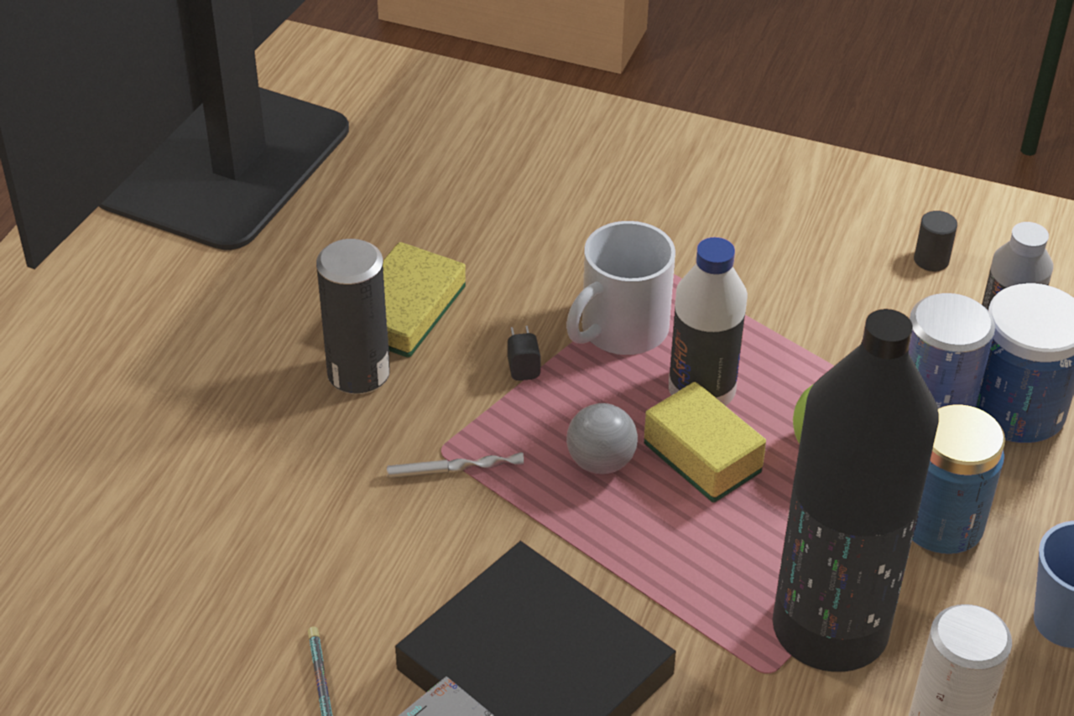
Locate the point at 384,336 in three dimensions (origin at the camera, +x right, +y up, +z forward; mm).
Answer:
(-126, 18, 1553)

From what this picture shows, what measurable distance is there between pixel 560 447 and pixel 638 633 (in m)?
0.22

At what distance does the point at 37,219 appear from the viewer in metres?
1.53

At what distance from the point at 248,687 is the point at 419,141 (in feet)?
2.13

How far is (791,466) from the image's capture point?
5.002 ft

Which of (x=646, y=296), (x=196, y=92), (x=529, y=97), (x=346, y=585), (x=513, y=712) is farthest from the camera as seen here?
(x=529, y=97)

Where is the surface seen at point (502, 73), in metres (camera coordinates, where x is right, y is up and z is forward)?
(-0.035, 0.289, 1.905)

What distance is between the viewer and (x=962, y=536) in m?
1.44

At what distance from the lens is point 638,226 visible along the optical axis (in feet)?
5.28

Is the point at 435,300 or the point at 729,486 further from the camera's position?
the point at 435,300

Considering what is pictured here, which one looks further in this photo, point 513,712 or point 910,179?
point 910,179

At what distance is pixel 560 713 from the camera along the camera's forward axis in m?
1.32

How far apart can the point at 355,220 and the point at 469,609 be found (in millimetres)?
489

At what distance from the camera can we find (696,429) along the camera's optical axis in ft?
4.92

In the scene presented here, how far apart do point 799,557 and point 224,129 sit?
713 millimetres

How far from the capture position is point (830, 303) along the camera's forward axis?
65.59 inches

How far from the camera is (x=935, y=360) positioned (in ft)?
4.80
